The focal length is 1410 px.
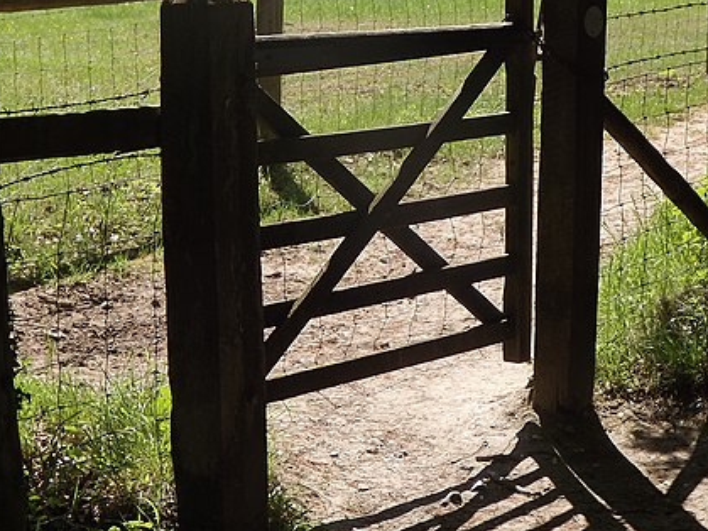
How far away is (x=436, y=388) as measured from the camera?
7.47m

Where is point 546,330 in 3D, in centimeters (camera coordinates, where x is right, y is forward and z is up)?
(92, 674, -31)

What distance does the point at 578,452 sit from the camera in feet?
21.4

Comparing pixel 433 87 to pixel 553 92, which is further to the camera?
pixel 433 87

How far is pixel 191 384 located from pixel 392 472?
1.58m

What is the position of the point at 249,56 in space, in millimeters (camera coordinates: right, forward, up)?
(-377, 5075, 750)

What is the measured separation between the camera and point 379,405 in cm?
722

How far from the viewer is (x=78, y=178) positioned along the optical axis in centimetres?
1195

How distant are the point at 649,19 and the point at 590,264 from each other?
18.5m

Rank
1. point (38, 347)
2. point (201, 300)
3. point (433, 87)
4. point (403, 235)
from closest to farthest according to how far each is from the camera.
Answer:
point (201, 300) → point (403, 235) → point (38, 347) → point (433, 87)

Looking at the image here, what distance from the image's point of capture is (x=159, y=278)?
9299 millimetres

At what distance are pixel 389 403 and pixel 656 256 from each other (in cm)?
189

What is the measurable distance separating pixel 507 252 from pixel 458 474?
4.05 ft

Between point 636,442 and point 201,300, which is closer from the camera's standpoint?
point 201,300

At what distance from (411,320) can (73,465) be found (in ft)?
11.3

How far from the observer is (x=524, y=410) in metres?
6.97

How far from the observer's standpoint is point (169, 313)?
17.1ft

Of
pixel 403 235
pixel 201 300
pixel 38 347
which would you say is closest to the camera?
pixel 201 300

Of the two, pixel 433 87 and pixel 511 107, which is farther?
pixel 433 87

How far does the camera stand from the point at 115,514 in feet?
17.3

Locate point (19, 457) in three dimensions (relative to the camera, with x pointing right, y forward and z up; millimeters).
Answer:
(-1065, 4474, -611)

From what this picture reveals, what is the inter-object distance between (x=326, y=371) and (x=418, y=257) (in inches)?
29.4

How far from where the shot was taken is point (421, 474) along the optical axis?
644 cm
